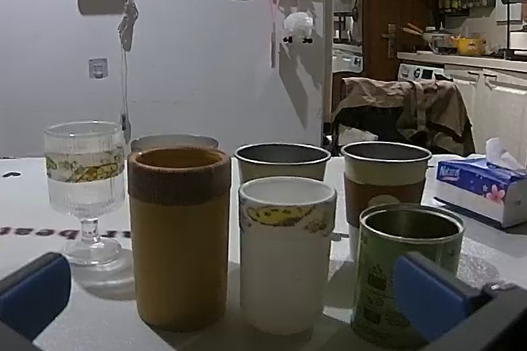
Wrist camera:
- How much jaw opening does the white mug at pixel (287,213) require?
- Roughly 2.3 inches
- Between the tissue pack at pixel (500,195) and the white mug at pixel (287,213), how far is it?
- Roughly 12.9 inches
- The length of the white mug at pixel (287,213) is what?
- Roughly 4.3 inches
- The white mug at pixel (287,213) — depth?
- Roughly 11.7 inches
